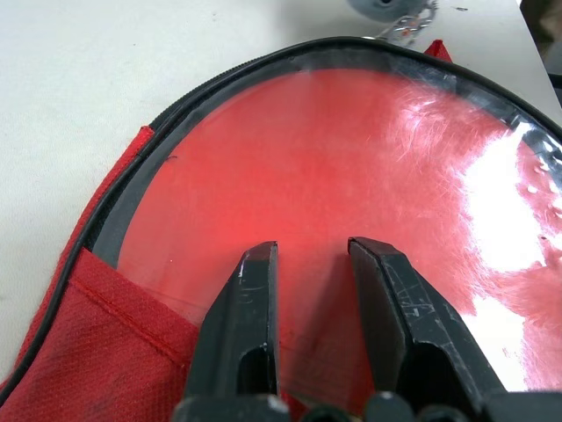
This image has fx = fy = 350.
Operator: Tell me how far it is between pixel <133, 390> and pixel <311, 370>. I need it in m. No need to be exact.
Robot: 0.04
Operator: Please identify which of pixel <110, 120> and pixel <500, 258> is nearest the camera.
Robot: pixel <500, 258>
Operator: quick q: pixel <448, 157> under 0.2 m from the cam? Reply YES or NO.
Robot: YES.
Operator: Work out how far pixel <520, 207> is from the camera's viewpoint. I need it in m. No need to be exact.
Robot: 0.12
Operator: How far back from the lens is pixel <310, 134>? I need it in m. No need to be exact.
Robot: 0.13
Operator: What distance separates pixel <311, 370> from the camera? I need it in m. No need to be exact.
Robot: 0.09
Operator: From this vantage point, how far off is pixel <133, 390>? I need it in m. No need to be exact.
Robot: 0.08
Operator: Between pixel <110, 120> and pixel <310, 134>, how far is it? I need it in m. No need to be exact.
Robot: 0.08
